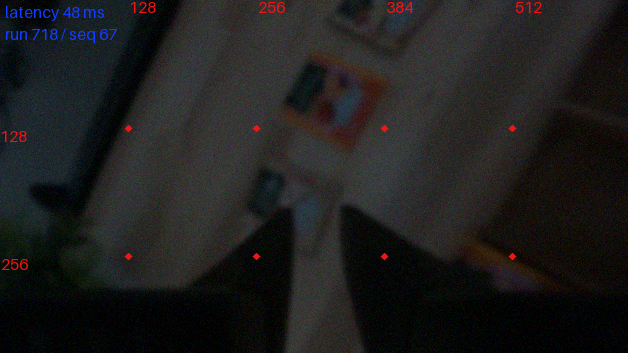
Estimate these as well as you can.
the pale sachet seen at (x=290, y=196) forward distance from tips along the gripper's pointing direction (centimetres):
17.1
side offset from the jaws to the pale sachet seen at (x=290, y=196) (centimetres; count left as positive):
0.8
